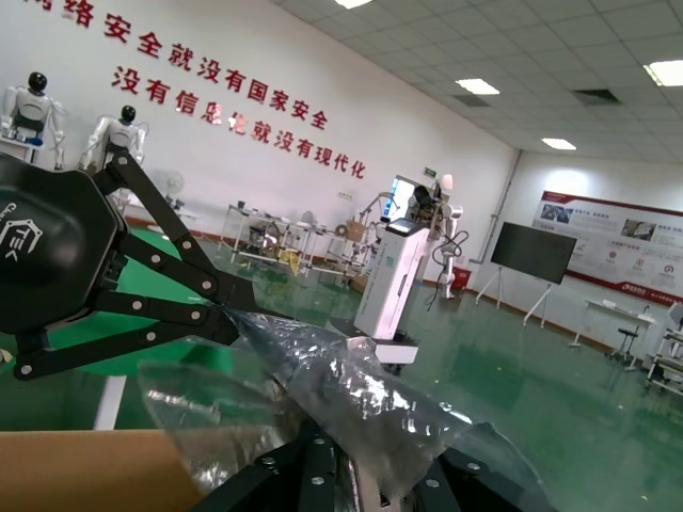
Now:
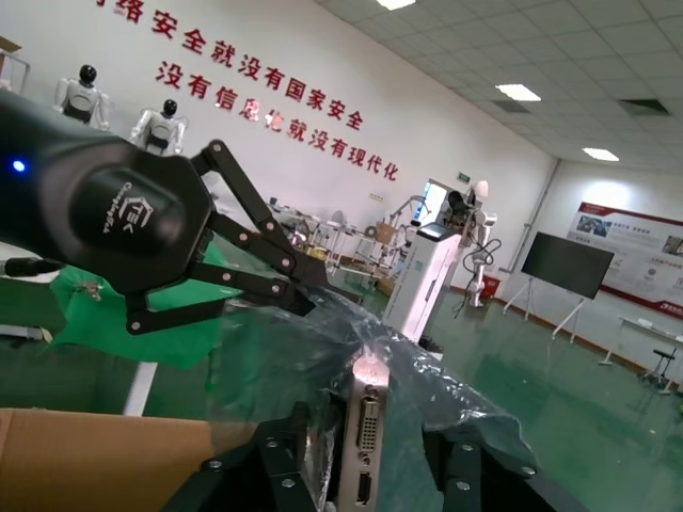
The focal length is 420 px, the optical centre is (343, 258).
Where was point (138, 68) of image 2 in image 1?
[92, 74]
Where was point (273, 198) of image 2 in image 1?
[241, 202]
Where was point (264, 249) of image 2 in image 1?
moved
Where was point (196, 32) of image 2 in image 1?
[152, 35]
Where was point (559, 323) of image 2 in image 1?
[529, 310]
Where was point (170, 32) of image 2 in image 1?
[123, 36]
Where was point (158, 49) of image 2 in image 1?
[112, 54]
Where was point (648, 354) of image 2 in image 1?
[613, 333]
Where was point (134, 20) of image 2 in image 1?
[85, 24]
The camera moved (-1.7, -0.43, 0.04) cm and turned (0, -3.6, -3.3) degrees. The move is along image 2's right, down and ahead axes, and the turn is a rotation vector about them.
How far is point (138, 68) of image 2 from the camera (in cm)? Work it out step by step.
Same point in image 1: (92, 74)
Lens distortion: small
With the camera's turn undone = (92, 74) rotated by (0, 3.6, 3.3) degrees = (137, 67)
Parallax in x = 137 − 138 = -1 px, too small to triangulate
Depth ≈ 471.3 cm
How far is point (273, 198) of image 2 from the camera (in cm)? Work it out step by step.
Same point in image 1: (241, 202)
Lens distortion: small
With the camera's turn undone = (241, 202) rotated by (0, 3.6, 3.3) degrees = (272, 198)
Parallax in x = 272 − 273 = -1 px, too small to triangulate
Depth ≈ 567.1 cm
